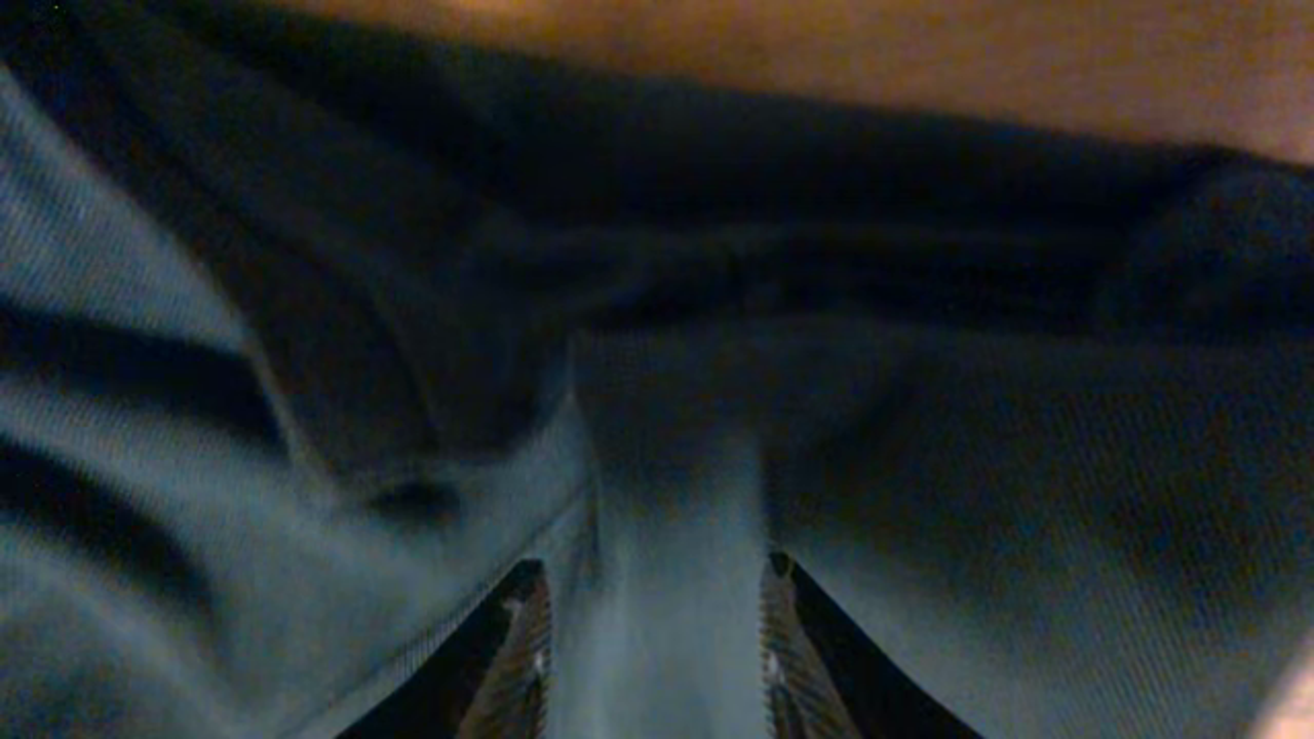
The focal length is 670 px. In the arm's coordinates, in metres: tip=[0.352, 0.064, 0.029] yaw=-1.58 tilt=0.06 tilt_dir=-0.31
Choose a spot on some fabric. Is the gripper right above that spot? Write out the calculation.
Fabric: pixel (637, 347)
Where the gripper would land: (648, 518)
Gap right in the picture ≈ -0.002 m
Gap up in the picture ≈ 0.030 m
Picture right, in the arm's axes = (cos(yaw), sin(yaw)) = (cos(-1.58), sin(-1.58)) = (-0.009, -1.000)
Picture up, in the arm's axes = (-sin(yaw), cos(yaw)) = (1.000, -0.009)
Move = gap right × picture right + gap up × picture up = -0.002 × (-0.009, -1.000) + 0.030 × (1.000, -0.009) = (0.030, 0.002) m
New position = tip + move = (0.352, 0.064) + (0.030, 0.002) = (0.382, 0.066) m
Distance to move = √(0.030² + 0.002²) = 0.030 m
Lined up (within 0.02 m)? 0.030 ≥ 0.02, so no
